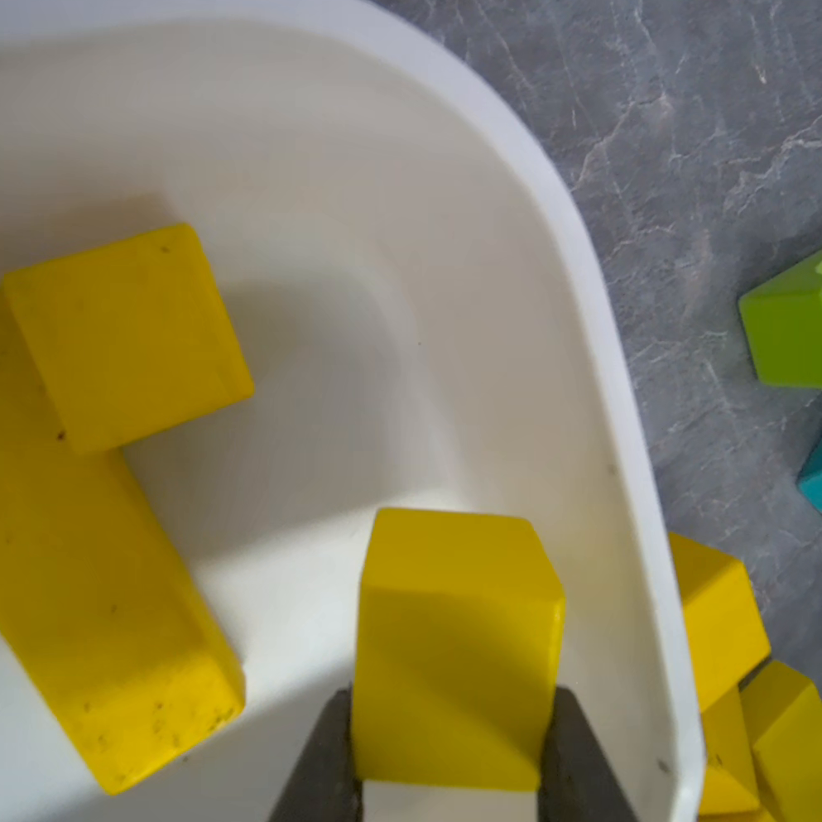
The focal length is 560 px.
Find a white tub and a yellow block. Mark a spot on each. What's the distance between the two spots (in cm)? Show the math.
White tub: at (580, 266), depth: about 8.5 cm
Yellow block: at (454, 610), depth: about 7.7 cm
Offset across the image: about 5.0 cm
Depth offset = 8.5 - 7.7 = 0.8 cm
Total distance = sqrt(offset across the image^2 + depth offset^2) = sqrt(5.0^2 + 0.8^2) = 5.1 cm
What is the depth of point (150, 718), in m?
0.114
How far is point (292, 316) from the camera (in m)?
0.130
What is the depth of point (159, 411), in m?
0.099
